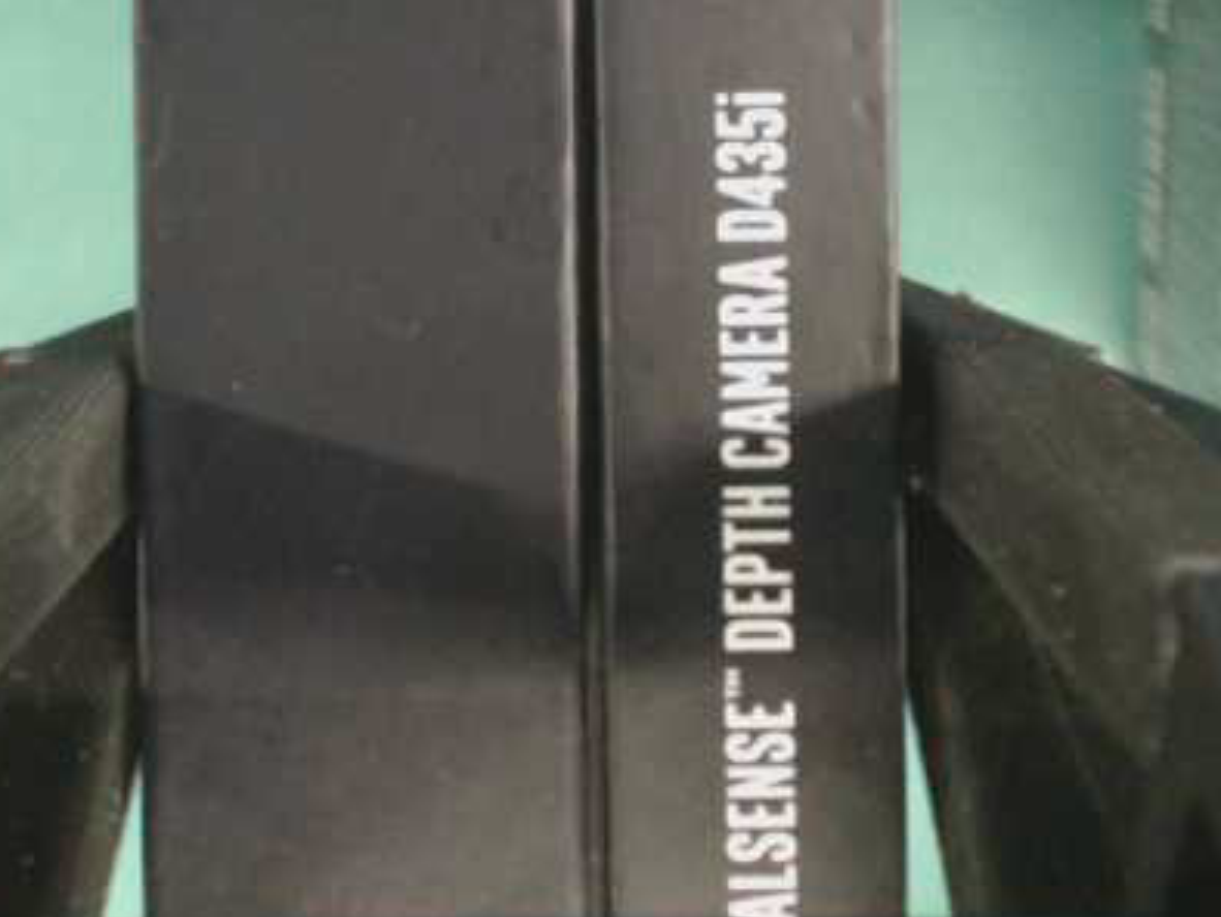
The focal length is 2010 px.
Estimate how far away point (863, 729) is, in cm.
12.9
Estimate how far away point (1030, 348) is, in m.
0.129
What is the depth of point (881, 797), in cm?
12.8
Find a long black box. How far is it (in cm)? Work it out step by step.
Position in the image: (379, 271)
Edge pixels: (145, 213), (575, 207)
Size in pixels = √((575 - 145)² + (213 - 207)²) = 430 px
Real size ≈ 2.7 cm
Depth = focal length · real size / size in pixels = 2010 · 2.7 / 430 = 12.6 cm
